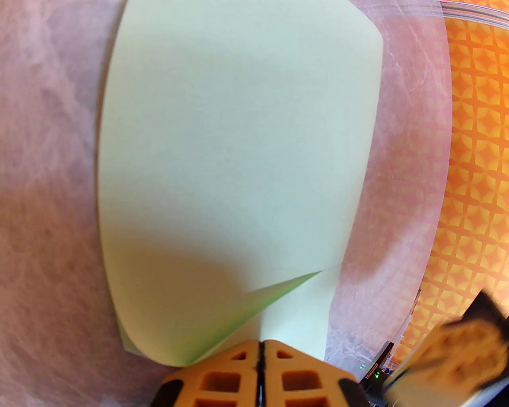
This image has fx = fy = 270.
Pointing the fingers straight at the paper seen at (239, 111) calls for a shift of 2 millimeters to the right and 76 millimeters up.
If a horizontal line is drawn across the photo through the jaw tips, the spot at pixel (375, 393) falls below it.
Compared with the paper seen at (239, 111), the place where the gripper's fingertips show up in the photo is lower.
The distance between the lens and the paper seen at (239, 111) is 60 millimeters.
